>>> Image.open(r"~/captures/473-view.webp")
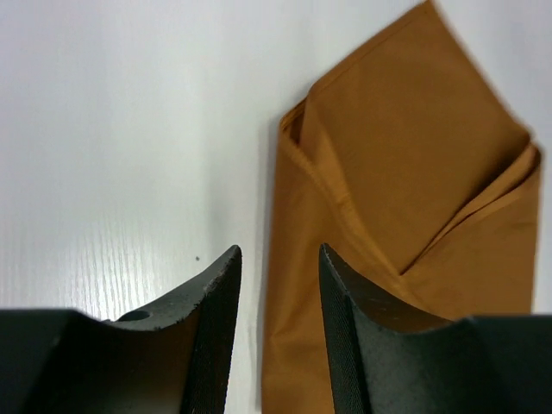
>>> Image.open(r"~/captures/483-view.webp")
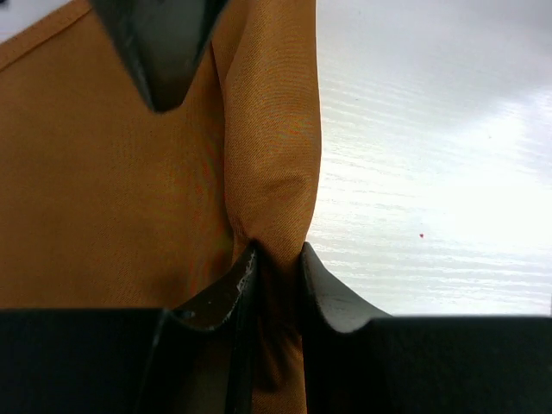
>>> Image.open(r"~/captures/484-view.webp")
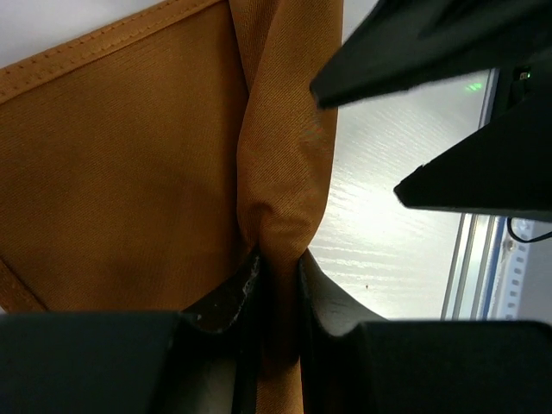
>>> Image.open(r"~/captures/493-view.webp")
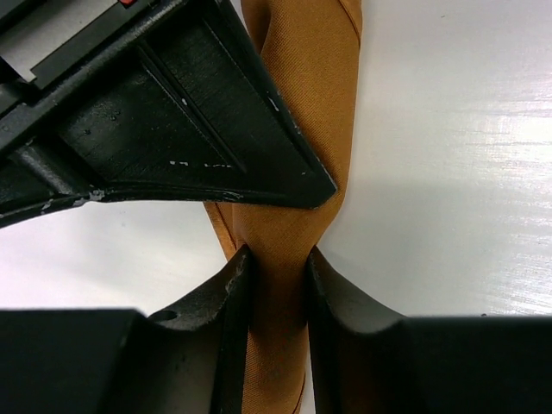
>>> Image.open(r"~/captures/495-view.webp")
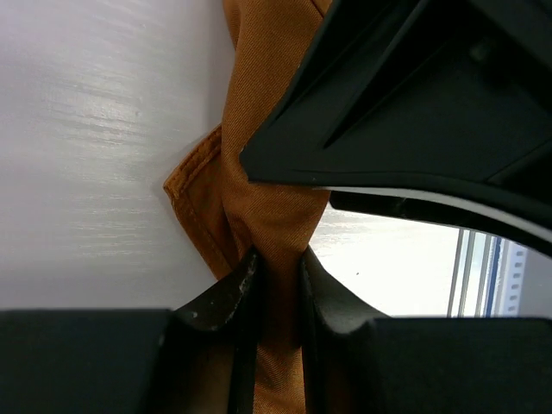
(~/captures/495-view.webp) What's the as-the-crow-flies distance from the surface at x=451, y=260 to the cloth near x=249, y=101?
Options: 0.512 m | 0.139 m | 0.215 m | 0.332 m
0.215 m
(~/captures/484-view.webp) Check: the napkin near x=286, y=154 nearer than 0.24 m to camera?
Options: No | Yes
Yes
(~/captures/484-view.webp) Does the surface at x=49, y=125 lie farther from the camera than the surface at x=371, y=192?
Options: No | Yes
No
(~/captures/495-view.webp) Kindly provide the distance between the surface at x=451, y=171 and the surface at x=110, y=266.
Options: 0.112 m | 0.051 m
0.112 m
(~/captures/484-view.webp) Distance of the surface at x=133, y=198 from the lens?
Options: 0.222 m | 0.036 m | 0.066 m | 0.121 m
0.121 m
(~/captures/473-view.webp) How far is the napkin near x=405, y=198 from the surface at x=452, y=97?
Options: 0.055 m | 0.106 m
0.106 m
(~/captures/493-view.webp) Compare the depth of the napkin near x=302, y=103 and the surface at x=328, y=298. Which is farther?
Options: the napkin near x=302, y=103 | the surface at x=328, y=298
the napkin near x=302, y=103
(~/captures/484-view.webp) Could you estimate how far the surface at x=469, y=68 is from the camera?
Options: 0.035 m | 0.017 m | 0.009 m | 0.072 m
0.072 m
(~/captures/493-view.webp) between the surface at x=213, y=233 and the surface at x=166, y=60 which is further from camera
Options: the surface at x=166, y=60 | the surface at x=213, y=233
the surface at x=213, y=233
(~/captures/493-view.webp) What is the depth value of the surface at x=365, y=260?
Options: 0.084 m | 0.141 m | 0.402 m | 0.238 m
0.141 m
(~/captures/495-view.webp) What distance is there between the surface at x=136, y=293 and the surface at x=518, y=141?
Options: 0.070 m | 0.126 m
0.126 m
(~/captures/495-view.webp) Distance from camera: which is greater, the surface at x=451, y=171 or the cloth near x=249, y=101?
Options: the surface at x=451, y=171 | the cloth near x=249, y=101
the cloth near x=249, y=101
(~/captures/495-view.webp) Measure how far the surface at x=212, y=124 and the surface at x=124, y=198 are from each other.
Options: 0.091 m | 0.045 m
0.045 m
